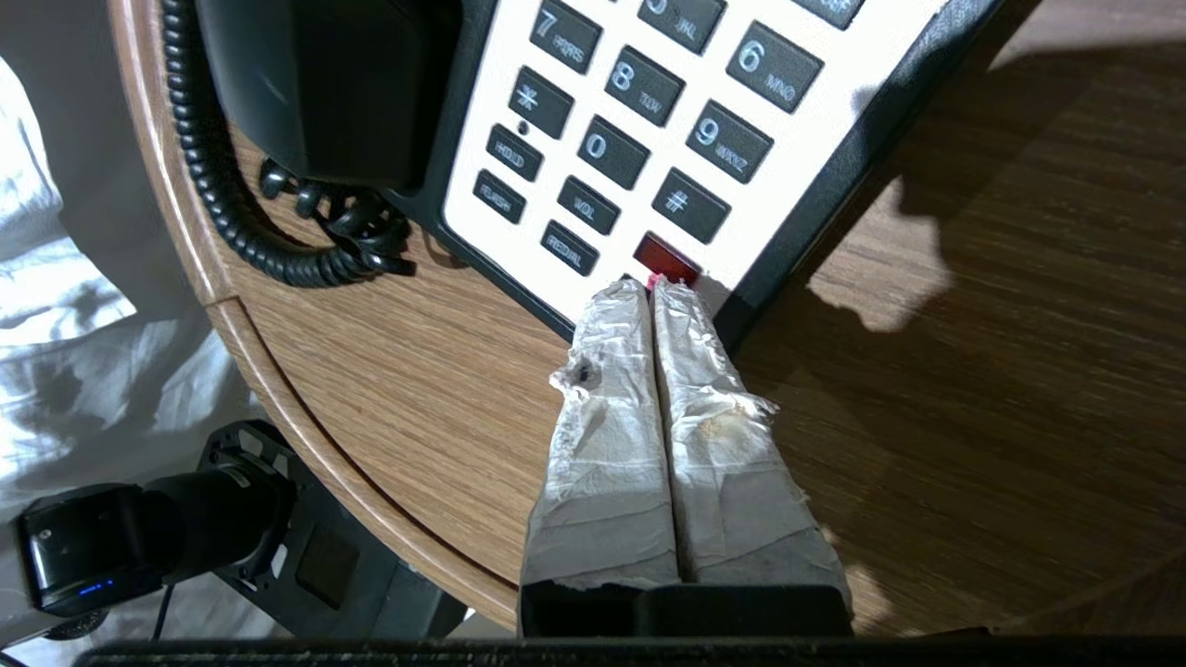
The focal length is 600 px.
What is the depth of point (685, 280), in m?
0.126
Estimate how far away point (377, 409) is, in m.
0.232
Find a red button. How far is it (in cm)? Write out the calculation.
Pixel: (656, 256)
Edges: (640, 243), (694, 282)
Apparent size = sqrt((694 - 640)**2 + (282 - 243)**2) = 67 px
Actual size ~ 1.4 cm
Distance from the camera = focal length * actual size / apparent size = 600 * 1.4 / 67 = 12.5 cm
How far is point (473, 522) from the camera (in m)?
0.228
